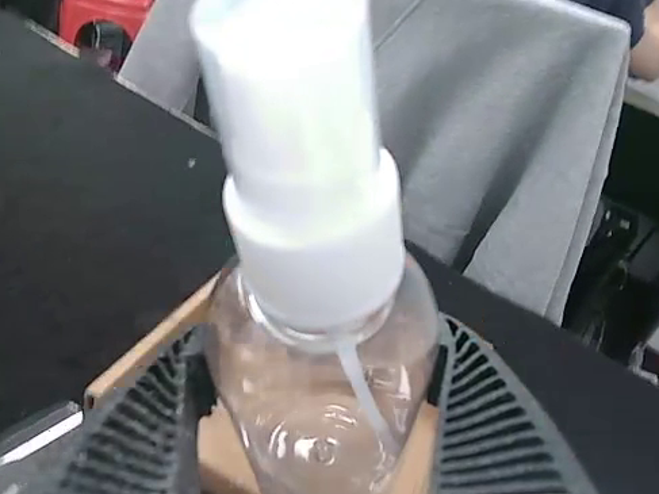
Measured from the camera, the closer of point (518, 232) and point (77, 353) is point (77, 353).
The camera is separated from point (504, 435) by 95 mm.
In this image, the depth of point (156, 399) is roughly 104 mm.
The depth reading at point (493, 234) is 629 mm.
